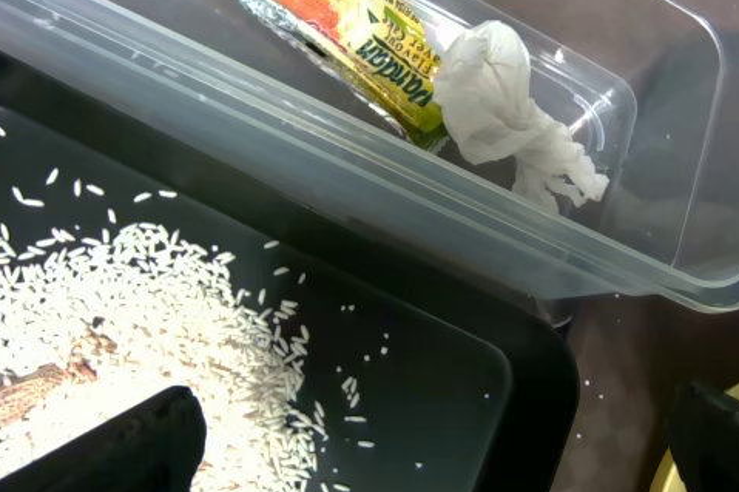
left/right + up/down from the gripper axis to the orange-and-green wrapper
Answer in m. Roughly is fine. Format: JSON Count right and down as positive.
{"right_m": -0.04, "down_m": -0.06}
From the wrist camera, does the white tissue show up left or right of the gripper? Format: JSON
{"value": "right"}
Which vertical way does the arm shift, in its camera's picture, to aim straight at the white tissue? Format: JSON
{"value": "up"}
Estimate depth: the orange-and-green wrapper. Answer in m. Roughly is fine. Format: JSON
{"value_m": 0.22}
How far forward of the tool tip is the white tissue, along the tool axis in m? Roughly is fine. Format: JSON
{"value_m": 0.13}
